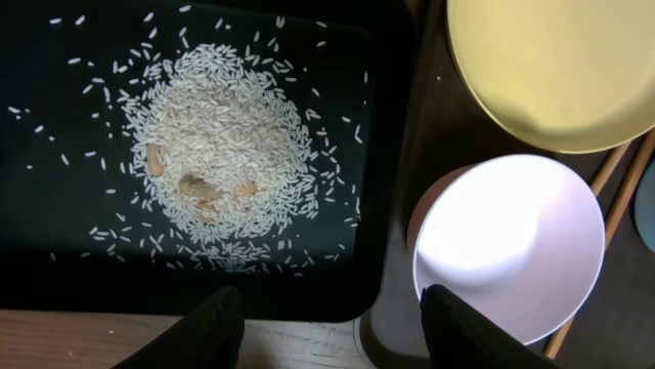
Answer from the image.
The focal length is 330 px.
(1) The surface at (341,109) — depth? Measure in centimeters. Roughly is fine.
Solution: 21 cm
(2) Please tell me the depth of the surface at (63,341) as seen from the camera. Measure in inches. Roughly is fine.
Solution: 9 in
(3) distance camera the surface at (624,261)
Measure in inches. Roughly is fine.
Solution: 10 in
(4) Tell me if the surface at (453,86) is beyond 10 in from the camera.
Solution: No
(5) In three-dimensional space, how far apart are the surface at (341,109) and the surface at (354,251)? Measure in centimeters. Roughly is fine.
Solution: 10 cm
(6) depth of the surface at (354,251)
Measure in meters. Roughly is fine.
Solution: 0.23 m
